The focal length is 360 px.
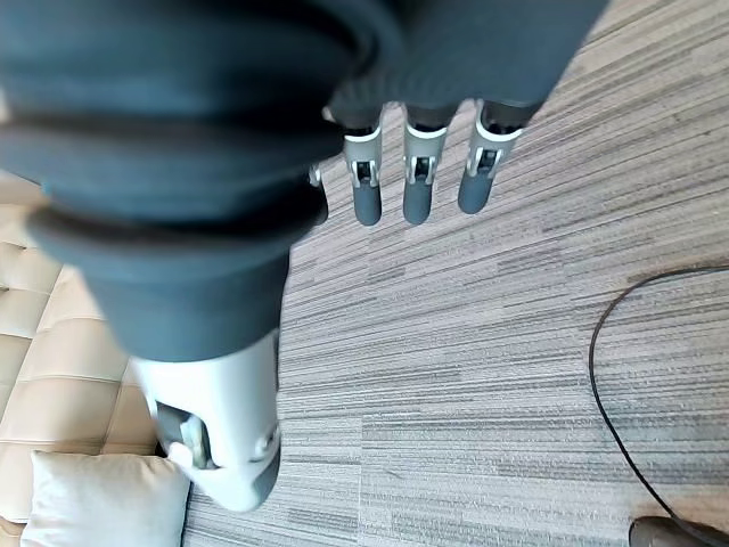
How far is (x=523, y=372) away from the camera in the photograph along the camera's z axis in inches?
24.36

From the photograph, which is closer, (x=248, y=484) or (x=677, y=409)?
(x=248, y=484)

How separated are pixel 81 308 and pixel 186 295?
1356mm

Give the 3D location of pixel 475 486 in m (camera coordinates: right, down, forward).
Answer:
(0.213, 0.329, 0.612)

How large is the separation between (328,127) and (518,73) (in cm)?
3.4

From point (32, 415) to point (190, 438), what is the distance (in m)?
1.287

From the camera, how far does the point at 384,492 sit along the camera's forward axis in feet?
2.307

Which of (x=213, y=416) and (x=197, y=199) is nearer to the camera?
(x=197, y=199)

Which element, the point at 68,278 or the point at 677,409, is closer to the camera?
the point at 677,409

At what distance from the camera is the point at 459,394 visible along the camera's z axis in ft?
2.207

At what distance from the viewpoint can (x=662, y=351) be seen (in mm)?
519

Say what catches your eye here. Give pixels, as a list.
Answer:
- white cushion [101, 501]

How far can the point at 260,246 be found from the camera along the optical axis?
0.180 ft

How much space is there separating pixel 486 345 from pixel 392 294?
9.55 inches

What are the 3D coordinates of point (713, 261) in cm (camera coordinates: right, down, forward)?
(52.6, -4.3, 52.0)

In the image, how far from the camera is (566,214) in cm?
65.8

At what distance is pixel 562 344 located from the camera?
596 mm

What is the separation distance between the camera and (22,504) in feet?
2.969
